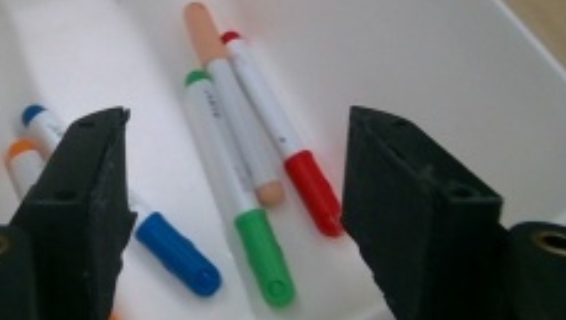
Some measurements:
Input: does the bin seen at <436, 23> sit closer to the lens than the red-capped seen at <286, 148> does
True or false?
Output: True
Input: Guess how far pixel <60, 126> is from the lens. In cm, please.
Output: 26.1
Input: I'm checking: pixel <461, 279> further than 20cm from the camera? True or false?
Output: False
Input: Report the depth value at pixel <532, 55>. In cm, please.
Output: 18.3
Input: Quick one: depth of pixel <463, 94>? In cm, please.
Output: 21.2
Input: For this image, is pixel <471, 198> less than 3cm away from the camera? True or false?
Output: False
